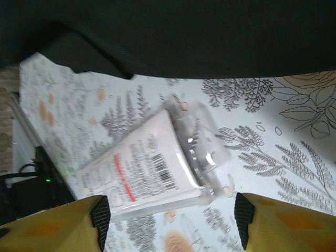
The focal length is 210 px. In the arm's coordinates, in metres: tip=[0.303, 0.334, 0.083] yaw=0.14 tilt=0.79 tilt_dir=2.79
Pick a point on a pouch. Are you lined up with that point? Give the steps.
Pouch: pixel (151, 168)
Spot straight below the gripper: (236, 168)
Error right in the picture ≈ -0.076 m
Error up in the picture ≈ -0.012 m
Picture right, in the arm's axes = (cos(yaw), sin(yaw)) = (cos(0.14), sin(0.14)) = (0.990, 0.140)
Picture up, in the arm's axes = (-sin(yaw), cos(yaw)) = (-0.140, 0.990)
Move = error right · picture right + error up · picture up = -0.076 · (0.990, 0.140) + (-0.012) · (-0.140, 0.990) = (-0.074, -0.023) m
Target = tip + move = (0.303, 0.334) + (-0.074, -0.023) = (0.229, 0.311) m
Distance to move = √((-0.074)² + (-0.023)²) = 0.077 m
Lined up (within 0.02 m)? 0.077 ≥ 0.02, so no
